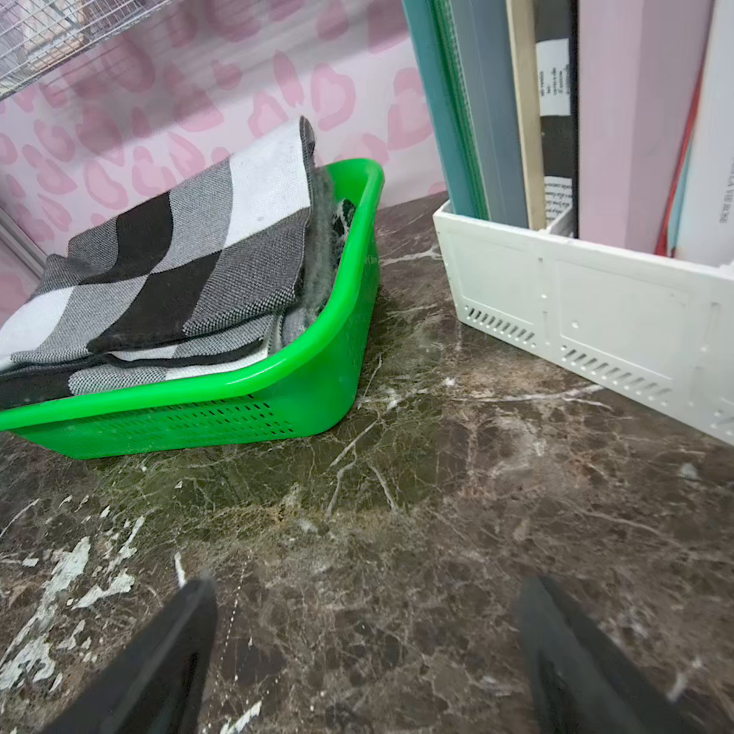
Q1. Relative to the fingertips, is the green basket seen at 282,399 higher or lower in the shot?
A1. Higher.

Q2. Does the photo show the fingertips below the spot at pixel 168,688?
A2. No.

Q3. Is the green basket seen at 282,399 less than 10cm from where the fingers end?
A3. No.

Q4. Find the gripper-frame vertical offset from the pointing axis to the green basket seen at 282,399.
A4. 4.4cm down.

